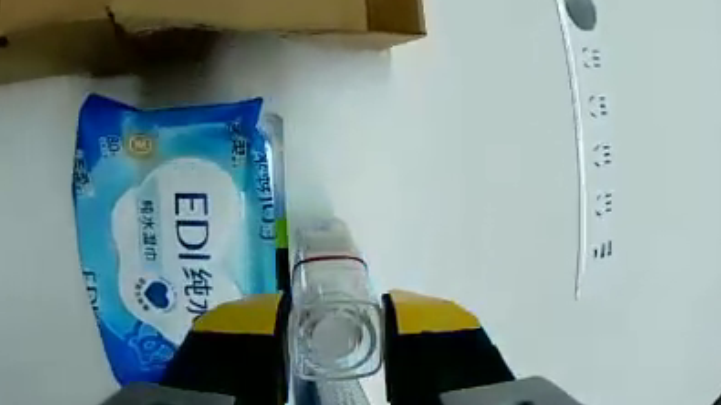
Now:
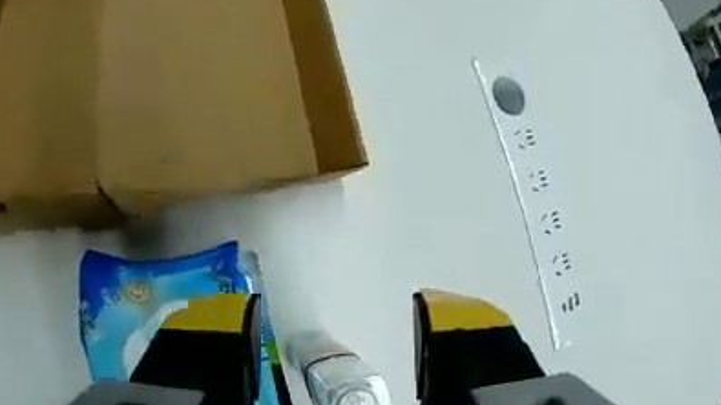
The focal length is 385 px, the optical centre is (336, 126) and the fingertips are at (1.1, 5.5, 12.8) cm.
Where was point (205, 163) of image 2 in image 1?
[238, 3]
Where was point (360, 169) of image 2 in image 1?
[415, 39]
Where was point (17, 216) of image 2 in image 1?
[20, 52]
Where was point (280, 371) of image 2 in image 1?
[285, 253]
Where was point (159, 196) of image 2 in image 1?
[177, 27]
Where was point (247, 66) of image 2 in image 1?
out of view
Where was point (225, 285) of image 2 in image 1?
[239, 145]
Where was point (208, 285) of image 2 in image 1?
[221, 145]
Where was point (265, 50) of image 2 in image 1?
out of view
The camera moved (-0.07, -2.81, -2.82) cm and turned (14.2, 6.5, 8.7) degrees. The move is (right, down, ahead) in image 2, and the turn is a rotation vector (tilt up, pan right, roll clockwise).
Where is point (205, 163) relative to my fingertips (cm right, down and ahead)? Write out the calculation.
Same point in image 1: (238, 3)
Lens distortion: too large to triangulate
Depth ≈ 21.1 cm
Right of the camera ≈ -7.5 cm
Down from the camera ≈ 2.1 cm
Offset = (right, down, depth) - fingertips = (-7.5, 2.1, 21.1) - (1.1, 5.5, 12.8) = (-8.6, -3.4, 8.3) cm
If I closed now, would that point be between the fingertips? no
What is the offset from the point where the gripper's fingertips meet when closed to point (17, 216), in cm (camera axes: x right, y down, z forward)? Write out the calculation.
Same point in image 1: (20, 52)
Lens distortion: too large to triangulate
Depth ≈ 16.7 cm
Right of the camera ≈ -19.1 cm
Down from the camera ≈ 5.4 cm
Offset = (right, down, depth) - fingertips = (-19.1, 5.4, 16.7) - (1.1, 5.5, 12.8) = (-20.2, -0.1, 3.9) cm
If I closed now, would that point be between the fingertips? no
